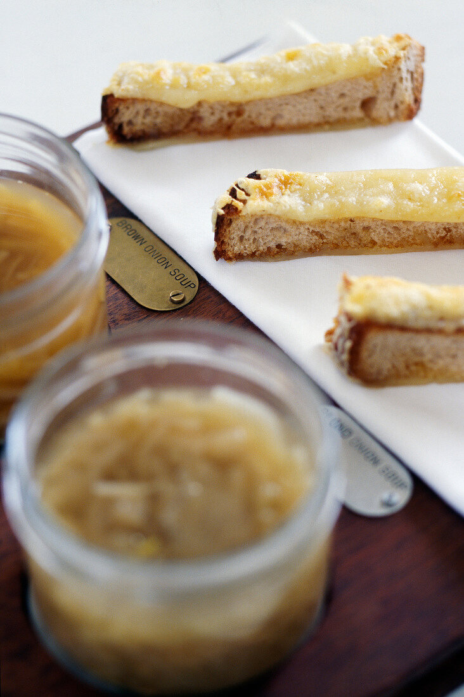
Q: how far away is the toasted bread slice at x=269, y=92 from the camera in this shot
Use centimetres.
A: 34cm
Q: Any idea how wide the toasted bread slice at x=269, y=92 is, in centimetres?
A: 2cm
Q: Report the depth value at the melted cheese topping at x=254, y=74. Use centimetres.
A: 34cm
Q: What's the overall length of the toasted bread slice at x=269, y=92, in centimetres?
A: 10cm
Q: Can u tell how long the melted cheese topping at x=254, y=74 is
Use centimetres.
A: 9cm
